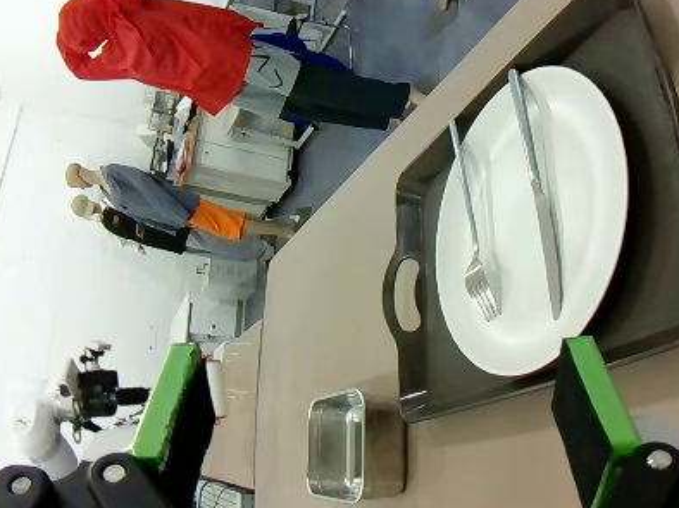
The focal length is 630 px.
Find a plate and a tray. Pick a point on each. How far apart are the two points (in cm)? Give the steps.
Plate: pixel (578, 138), depth ≈ 46.6 cm
Tray: pixel (655, 305), depth ≈ 37.9 cm
Gap in the image plane ≈ 11.8 cm
Depth gap = 46.6 − 37.9 = 8.7 cm
Total distance = √(gap in the image plane² + depth gap²) = √(11.8² + 8.7²) = 14.7 cm
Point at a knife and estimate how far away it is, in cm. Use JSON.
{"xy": [548, 228], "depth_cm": 47.7}
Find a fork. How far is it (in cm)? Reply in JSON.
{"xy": [479, 288], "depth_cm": 54.2}
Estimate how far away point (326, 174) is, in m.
4.284
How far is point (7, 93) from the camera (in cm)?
485.6
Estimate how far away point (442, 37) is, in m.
2.846
